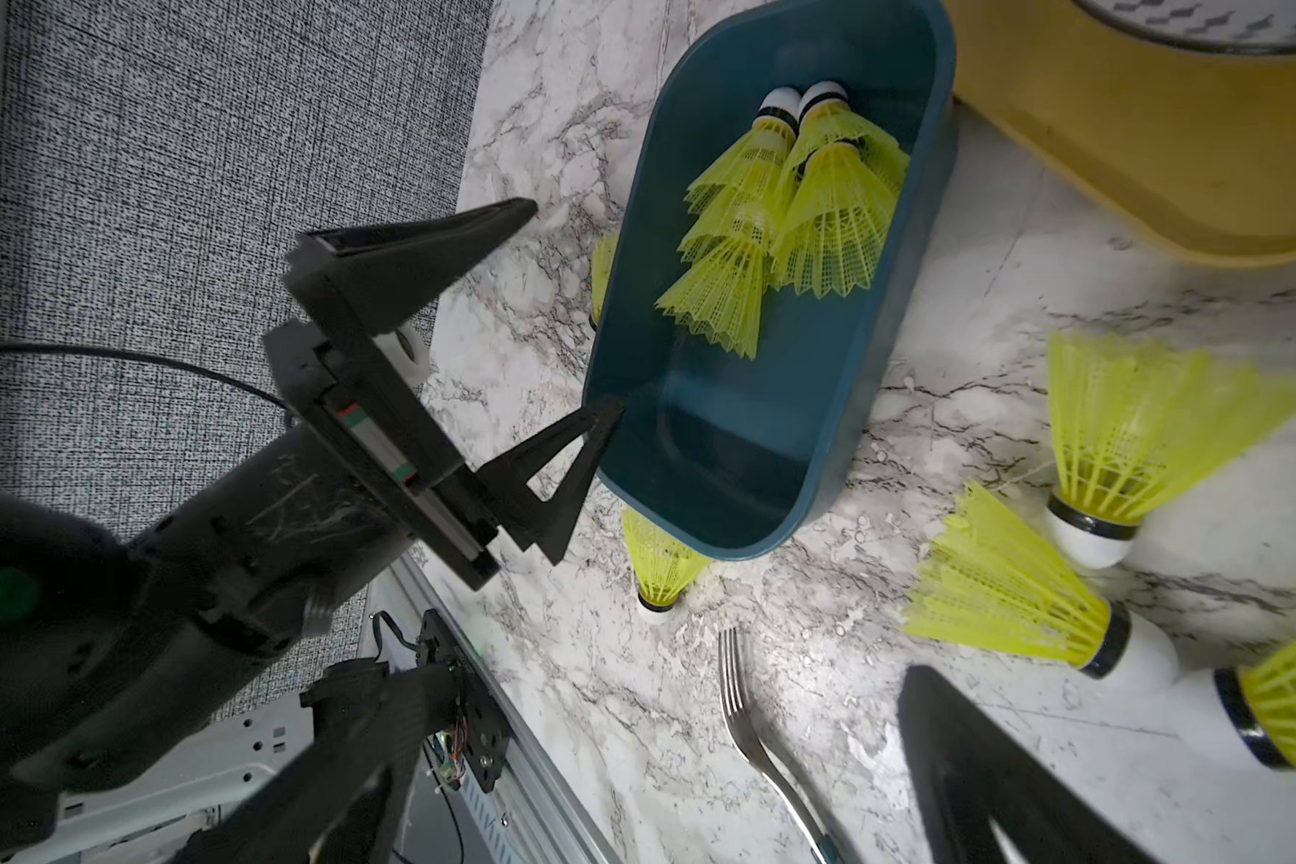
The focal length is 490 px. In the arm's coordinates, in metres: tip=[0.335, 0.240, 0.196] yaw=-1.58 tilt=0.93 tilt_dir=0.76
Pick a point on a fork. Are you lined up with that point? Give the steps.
Fork: pixel (736, 705)
Where the gripper would land if lowered straight down: (930, 591)
Error right in the picture ≈ -0.107 m
Error up in the picture ≈ -0.071 m
Picture right, in the arm's axes = (cos(yaw), sin(yaw)) = (cos(-1.58), sin(-1.58)) = (-0.009, -1.000)
Picture up, in the arm's axes = (-sin(yaw), cos(yaw)) = (1.000, -0.009)
Move = error right × picture right + error up × picture up = -0.107 × (-0.009, -1.000) + (-0.071) × (1.000, -0.009) = (-0.070, 0.108) m
Target = tip + move = (0.335, 0.240) + (-0.070, 0.108) = (0.265, 0.348) m
Distance to move = √((-0.070)² + 0.108²) = 0.129 m
Lined up (within 0.02 m)? 0.129 ≥ 0.02, so no
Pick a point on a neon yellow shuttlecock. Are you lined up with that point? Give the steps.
Neon yellow shuttlecock: pixel (668, 564)
Where the gripper would land if lowered straight down: (930, 591)
Error right in the picture ≈ -0.133 m
Error up in the picture ≈ 0.004 m
Picture right, in the arm's axes = (cos(yaw), sin(yaw)) = (cos(-1.58), sin(-1.58)) = (-0.009, -1.000)
Picture up, in the arm's axes = (-sin(yaw), cos(yaw)) = (1.000, -0.009)
Move = error right × picture right + error up × picture up = -0.133 × (-0.009, -1.000) + 0.004 × (1.000, -0.009) = (0.005, 0.133) m
Target = tip + move = (0.335, 0.240) + (0.005, 0.133) = (0.340, 0.373) m
Distance to move = √(0.005² + 0.133²) = 0.133 m
Lined up (within 0.02 m)? 0.133 ≥ 0.02, so no
